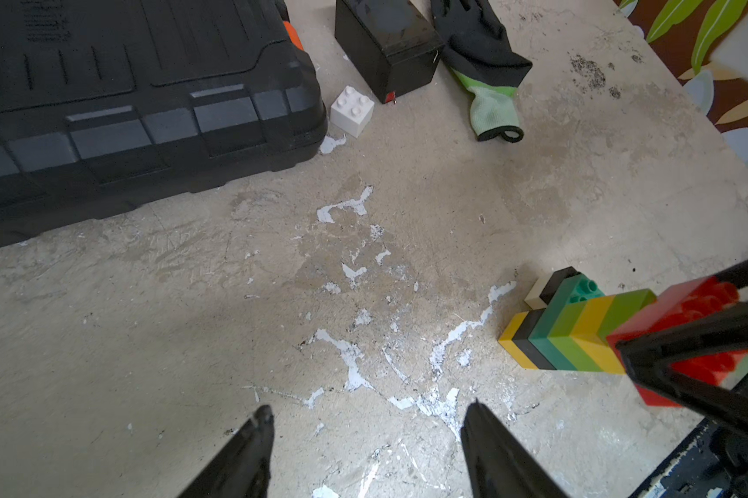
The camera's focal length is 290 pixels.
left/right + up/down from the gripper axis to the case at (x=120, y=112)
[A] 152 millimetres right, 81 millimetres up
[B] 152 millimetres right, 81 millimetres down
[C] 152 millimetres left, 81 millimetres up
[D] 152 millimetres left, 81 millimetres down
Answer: [C]
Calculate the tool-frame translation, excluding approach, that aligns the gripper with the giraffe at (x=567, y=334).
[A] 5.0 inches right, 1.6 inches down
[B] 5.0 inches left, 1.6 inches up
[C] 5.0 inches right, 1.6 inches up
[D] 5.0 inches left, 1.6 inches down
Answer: [A]
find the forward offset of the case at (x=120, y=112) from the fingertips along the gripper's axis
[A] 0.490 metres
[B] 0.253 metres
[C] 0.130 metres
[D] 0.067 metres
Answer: [C]
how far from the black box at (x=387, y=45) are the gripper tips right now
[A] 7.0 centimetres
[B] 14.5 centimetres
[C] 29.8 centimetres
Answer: [C]
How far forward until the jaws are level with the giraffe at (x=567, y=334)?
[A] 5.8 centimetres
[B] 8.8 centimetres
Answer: [B]
